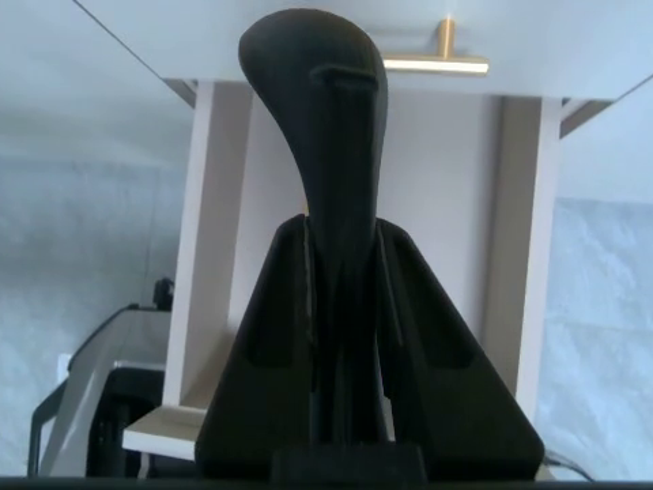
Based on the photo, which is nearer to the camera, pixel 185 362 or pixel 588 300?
pixel 185 362

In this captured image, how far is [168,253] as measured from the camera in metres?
0.959

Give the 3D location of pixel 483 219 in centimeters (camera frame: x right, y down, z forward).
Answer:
(18.8, -3.0, 54.3)

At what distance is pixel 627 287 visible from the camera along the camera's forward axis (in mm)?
906

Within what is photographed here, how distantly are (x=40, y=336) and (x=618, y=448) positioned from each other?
50.83 inches

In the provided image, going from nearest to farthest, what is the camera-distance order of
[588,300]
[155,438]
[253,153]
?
[155,438] → [253,153] → [588,300]

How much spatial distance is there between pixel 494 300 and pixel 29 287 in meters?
1.014

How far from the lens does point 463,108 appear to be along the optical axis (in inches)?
21.20

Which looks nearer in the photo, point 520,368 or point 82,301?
point 520,368

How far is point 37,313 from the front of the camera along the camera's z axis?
101.2 cm

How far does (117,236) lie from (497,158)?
80.1 centimetres

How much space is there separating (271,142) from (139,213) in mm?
523

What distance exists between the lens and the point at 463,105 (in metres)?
0.539

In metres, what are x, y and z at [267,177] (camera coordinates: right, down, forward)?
(-0.078, -0.087, 0.573)

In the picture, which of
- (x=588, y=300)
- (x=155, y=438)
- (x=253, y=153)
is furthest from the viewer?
(x=588, y=300)

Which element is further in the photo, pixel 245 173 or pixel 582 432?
pixel 582 432

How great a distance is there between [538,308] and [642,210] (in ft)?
1.943

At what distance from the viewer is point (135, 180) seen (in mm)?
961

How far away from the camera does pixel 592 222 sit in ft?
2.902

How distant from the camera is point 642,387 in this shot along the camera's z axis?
0.923 m

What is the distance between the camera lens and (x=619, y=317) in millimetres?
917

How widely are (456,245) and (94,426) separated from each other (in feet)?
2.178

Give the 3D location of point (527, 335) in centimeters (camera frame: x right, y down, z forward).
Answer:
(19.9, 9.0, 45.2)
